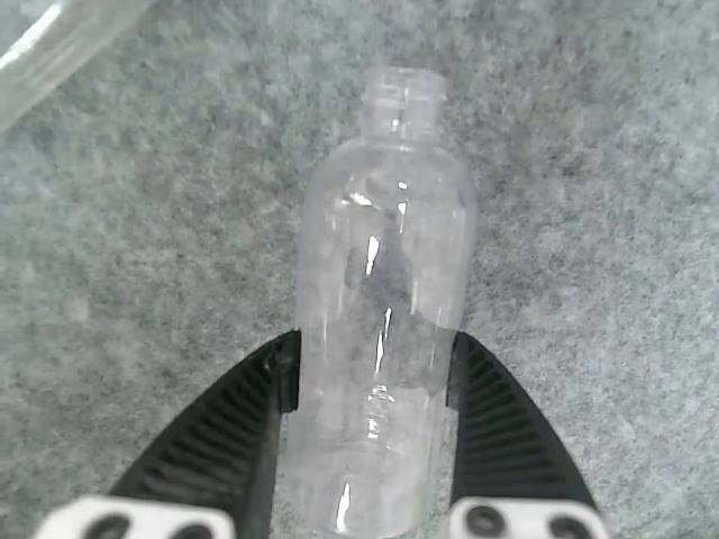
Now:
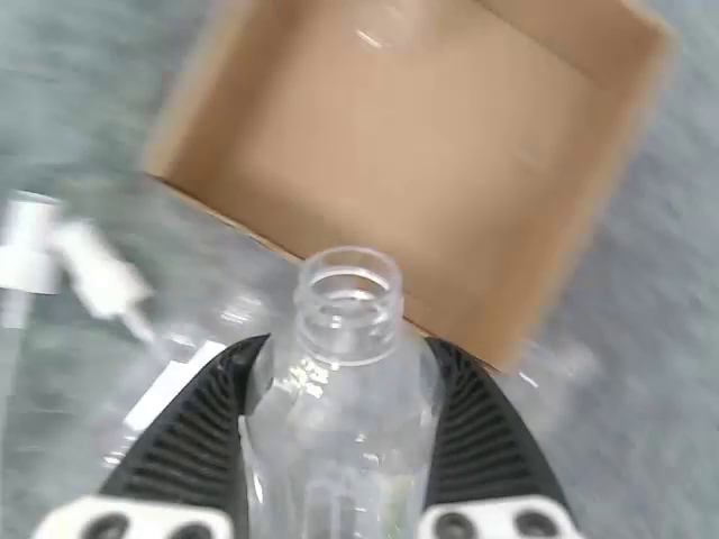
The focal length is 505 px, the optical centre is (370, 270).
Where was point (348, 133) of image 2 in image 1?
out of view
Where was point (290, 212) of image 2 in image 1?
out of view
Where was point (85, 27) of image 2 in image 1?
out of view
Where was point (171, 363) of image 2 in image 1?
out of view
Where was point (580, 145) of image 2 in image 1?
out of view
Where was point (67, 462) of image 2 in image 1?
out of view
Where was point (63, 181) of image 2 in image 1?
out of view
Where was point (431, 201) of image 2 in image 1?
out of view
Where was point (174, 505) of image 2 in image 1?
on the gripper
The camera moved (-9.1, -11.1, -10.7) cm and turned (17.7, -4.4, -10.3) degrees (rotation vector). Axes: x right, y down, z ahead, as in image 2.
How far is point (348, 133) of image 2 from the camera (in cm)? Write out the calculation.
Same point in image 1: out of view, so can't triangulate
Estimated depth ≈ 24.8 cm
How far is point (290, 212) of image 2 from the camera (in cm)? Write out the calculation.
Same point in image 1: out of view, so can't triangulate
Estimated depth ≈ 24.3 cm
